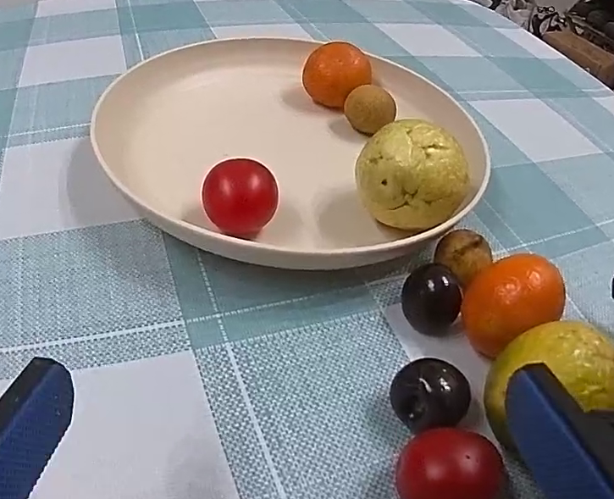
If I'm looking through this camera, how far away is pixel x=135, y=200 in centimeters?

21.9 centimeters.

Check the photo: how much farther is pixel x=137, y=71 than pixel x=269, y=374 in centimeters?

10.5 centimeters more distance.

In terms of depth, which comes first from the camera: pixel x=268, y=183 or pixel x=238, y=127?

The closer one is pixel x=268, y=183.

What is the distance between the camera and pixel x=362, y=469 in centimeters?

Close to 17.9 centimeters.

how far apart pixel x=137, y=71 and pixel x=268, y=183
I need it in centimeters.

It's about 14.1 centimeters.

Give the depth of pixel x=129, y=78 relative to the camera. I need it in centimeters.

It's 30.2 centimeters away.

